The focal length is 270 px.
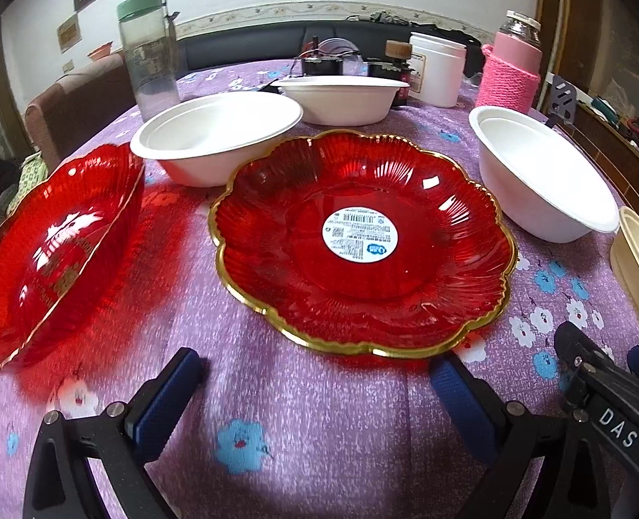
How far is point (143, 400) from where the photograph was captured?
0.064 metres

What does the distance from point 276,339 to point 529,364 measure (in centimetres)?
13.0

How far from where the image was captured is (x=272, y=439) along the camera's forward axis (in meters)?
0.086

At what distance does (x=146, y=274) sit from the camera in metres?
0.134

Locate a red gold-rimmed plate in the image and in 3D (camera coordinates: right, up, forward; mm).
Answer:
(363,243), at (24, 9, 148)

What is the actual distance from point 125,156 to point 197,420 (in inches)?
7.66

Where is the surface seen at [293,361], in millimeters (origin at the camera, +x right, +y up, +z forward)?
(-11, -42, 107)

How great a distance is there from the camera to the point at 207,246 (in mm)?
147

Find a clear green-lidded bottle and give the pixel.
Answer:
(149,49)

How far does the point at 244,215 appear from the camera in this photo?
142 mm

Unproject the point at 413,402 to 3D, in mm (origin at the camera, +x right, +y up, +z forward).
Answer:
(39, -58, 96)

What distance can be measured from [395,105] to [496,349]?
29.9 cm

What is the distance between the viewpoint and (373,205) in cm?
16.9

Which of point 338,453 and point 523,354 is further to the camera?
point 523,354

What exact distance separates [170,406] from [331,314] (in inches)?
2.91

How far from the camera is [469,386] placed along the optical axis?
73 millimetres

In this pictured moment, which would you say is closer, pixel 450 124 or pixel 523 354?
pixel 523 354

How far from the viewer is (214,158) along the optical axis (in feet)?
0.473
